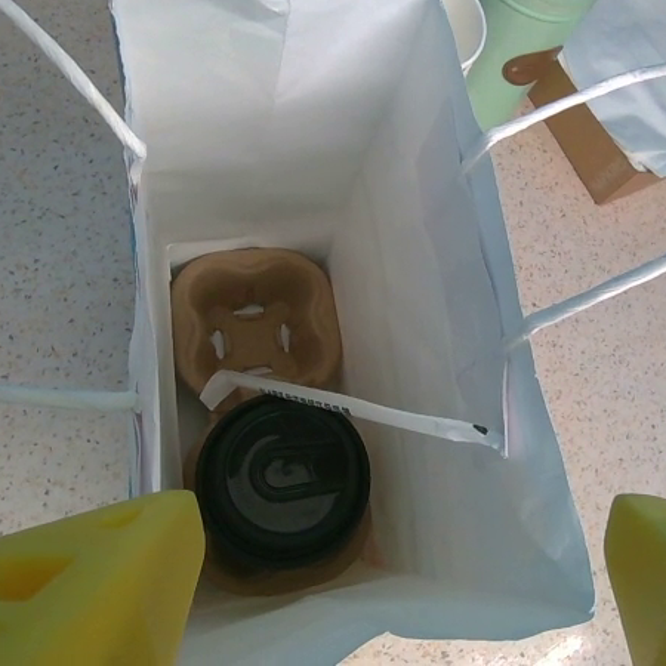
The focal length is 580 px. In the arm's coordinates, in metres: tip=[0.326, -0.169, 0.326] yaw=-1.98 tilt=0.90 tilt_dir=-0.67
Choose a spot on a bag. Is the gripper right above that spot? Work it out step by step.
Bag: pixel (304, 119)
Spot straight below the gripper: (271, 535)
Offset right in the image ≈ -0.010 m (measured in the arm's xy plane; from this camera angle, the point appears right of the landing spot)
Offset up in the image ≈ 0.170 m
Image right, in the arm's axes = (cos(yaw), sin(yaw)) = (cos(-1.98), sin(-1.98)) = (-0.398, -0.917)
Image up, in the arm's axes = (-sin(yaw), cos(yaw)) = (0.917, -0.398)
Move = offset right × image right + offset up × image up = -0.010 × (-0.398, -0.917) + 0.170 × (0.917, -0.398) = (0.160, -0.058) m
Target = tip + move = (0.326, -0.169) + (0.160, -0.058) = (0.486, -0.227) m
Distance to move = √(0.160² + (-0.058)²) = 0.170 m
Lined up (within 0.02 m)? 0.170 ≥ 0.02, so no
